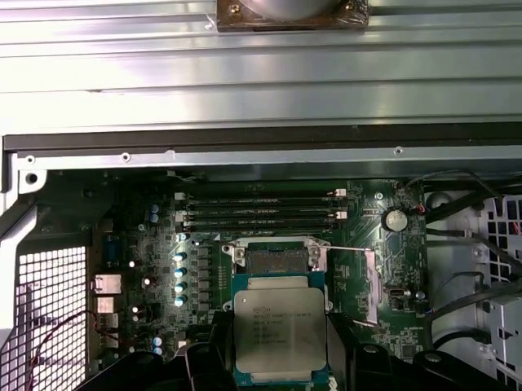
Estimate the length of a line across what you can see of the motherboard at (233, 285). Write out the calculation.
Physical size: about 30.2 cm
Edges: (95, 286), (426, 284)
Size in the image = sqrt((426 - 95)^2 + (286 - 284)^2) = 331 px
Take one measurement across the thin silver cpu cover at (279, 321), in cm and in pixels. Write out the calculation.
Physical size: about 3.6 cm
Edges: (279, 289), (280, 371)
Size in the image = sqrt((280 - 279)^2 + (371 - 289)^2) = 82 px
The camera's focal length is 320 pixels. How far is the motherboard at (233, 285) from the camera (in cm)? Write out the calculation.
Distance from the camera = focal length * physical size / size in the image = 320 * 30.2 / 331 = 29.2 cm
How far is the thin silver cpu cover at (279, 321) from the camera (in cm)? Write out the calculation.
Distance from the camera = focal length * physical size / size in the image = 320 * 3.6 / 82 = 14.0 cm
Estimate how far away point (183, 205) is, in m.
0.300
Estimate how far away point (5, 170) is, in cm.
16.5
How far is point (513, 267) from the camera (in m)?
0.274
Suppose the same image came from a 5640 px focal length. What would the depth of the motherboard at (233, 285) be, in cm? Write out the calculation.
Distance from the camera = focal length * physical size / size in the image = 5640 * 30.2 / 331 = 514.6 cm
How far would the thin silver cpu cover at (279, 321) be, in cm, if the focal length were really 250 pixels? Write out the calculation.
Distance from the camera = focal length * physical size / size in the image = 250 * 3.6 / 82 = 11.0 cm
